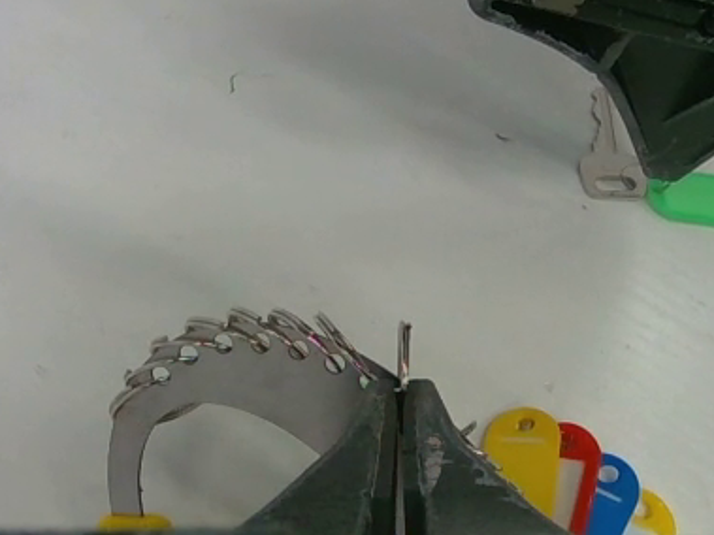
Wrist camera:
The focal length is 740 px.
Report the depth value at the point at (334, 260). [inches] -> 9.6 inches
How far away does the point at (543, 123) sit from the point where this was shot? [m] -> 0.275 metres
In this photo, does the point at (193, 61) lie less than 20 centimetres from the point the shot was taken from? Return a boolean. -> false
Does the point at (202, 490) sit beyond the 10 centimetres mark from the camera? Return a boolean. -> true
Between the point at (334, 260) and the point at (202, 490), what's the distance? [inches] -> 3.3 inches
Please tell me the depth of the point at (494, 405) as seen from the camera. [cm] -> 22.1 centimetres
